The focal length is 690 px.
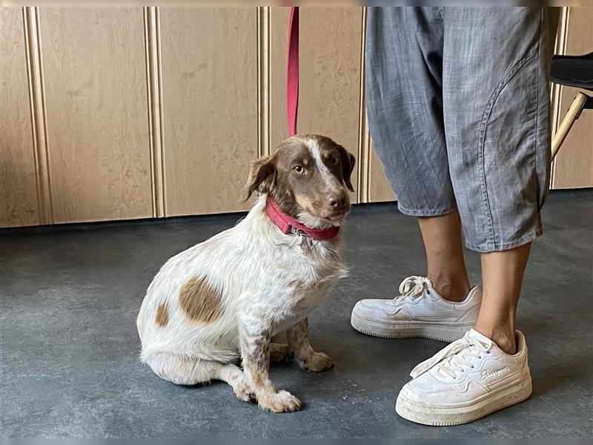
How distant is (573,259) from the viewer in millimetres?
2609

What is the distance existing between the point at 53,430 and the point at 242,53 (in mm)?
1936

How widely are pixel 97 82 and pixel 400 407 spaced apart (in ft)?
6.50

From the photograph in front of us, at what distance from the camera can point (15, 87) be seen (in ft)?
9.20

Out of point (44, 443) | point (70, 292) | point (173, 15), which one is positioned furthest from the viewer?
point (173, 15)

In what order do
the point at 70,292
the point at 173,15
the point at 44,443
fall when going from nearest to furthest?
1. the point at 44,443
2. the point at 70,292
3. the point at 173,15

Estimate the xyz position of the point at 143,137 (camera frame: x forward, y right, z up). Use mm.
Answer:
(2986, -658, 365)

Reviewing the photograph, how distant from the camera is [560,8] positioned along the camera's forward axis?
4.87ft

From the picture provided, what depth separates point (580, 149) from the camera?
351 cm

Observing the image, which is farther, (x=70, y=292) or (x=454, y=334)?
(x=70, y=292)

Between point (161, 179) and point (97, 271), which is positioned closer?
point (97, 271)

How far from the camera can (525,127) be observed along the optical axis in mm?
1410

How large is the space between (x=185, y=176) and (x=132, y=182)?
23cm

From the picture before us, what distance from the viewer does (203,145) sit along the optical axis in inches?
120

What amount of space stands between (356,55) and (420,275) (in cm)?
117

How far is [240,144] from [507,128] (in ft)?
5.99

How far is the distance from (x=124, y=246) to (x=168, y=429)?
142 cm

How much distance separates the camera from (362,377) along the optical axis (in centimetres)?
171

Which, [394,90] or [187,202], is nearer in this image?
[394,90]

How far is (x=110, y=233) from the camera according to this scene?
2971 millimetres

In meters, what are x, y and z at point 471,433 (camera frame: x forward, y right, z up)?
(1.48, 0.37, -0.45)

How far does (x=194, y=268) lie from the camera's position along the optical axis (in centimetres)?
167

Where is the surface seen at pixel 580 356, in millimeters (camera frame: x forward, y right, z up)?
(1816, 744, -350)
